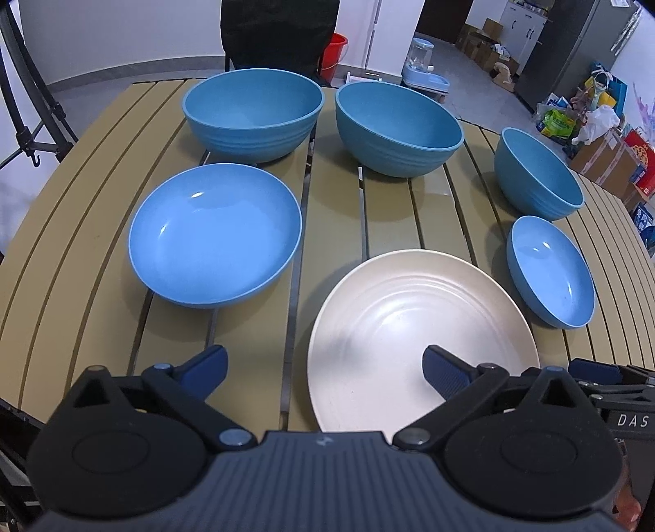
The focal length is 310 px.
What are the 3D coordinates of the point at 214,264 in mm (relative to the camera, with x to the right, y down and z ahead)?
(-93, -8, 241)

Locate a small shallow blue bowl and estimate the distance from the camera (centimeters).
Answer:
[550, 274], 30.1 centimeters

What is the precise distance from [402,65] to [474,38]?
2.310 metres

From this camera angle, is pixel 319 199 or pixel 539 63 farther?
pixel 539 63

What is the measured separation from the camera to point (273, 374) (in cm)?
20.7

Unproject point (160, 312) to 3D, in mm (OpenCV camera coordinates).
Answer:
(-132, 30, 215)

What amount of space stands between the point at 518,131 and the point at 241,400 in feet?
1.521

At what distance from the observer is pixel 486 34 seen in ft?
8.337

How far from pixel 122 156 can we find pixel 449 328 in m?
0.414

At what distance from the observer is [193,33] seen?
4.034 feet

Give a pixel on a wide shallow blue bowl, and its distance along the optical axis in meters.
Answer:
(215, 233), 0.255 meters

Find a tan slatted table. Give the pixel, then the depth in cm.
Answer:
(94, 228), 24.1 cm

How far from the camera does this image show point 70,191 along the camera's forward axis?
0.851ft

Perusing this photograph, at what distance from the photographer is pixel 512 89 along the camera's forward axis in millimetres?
2214

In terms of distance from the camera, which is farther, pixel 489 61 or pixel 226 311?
pixel 489 61

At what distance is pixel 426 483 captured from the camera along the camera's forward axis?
44 millimetres

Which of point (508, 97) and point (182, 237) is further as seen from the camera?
point (508, 97)

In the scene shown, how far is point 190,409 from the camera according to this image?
0.224ft

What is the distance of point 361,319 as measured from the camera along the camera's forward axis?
22.8 cm

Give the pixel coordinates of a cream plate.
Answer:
[421,339]

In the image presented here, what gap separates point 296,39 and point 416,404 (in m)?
0.963
